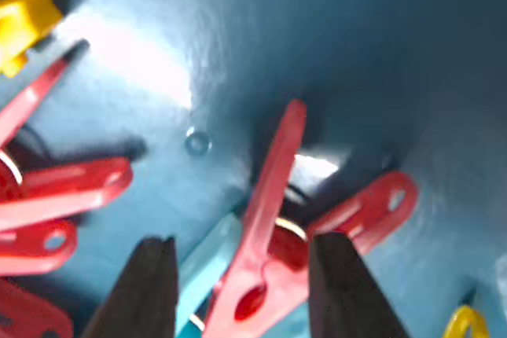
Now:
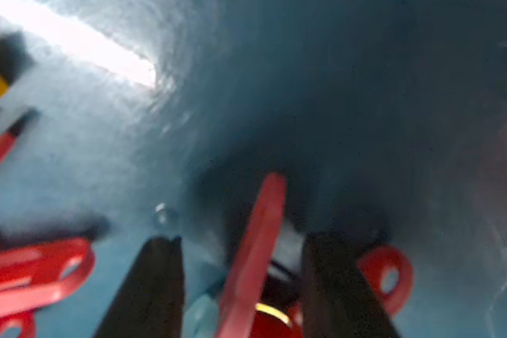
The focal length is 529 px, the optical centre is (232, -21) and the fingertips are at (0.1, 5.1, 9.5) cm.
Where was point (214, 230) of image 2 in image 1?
[240, 155]
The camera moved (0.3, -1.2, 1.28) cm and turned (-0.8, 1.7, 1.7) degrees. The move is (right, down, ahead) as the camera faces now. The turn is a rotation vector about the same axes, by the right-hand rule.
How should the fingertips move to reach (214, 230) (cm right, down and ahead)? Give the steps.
Same point in image 1: (240, 155)
Lens distortion: small
Corrected for the turn = (240, 155) rotated by (0.8, -1.7, -1.7) degrees = (229, 147)
Shift in y = 147 - 230 = -83 px
Pixels from centre = 147 - (-21) = 168 px
Depth = (focal length * move down - pixels from centre * move ahead) / shift = (529 * (-1.2) - 168 * 1.28) / (-83) = (-634.8 - 215.04) / (-83) = -849.84 / (-83) = 10.2 cm
Right of the camera ≈ -0.4 cm
Down from the camera ≈ 4.5 cm
From the fingertips = (right, down, depth) - fingertips = (-0.4, 4.5, 10.2) - (0.1, 5.1, 9.5) = (-0.5, -0.6, 0.7) cm
Is that point where the fingertips would close? maybe
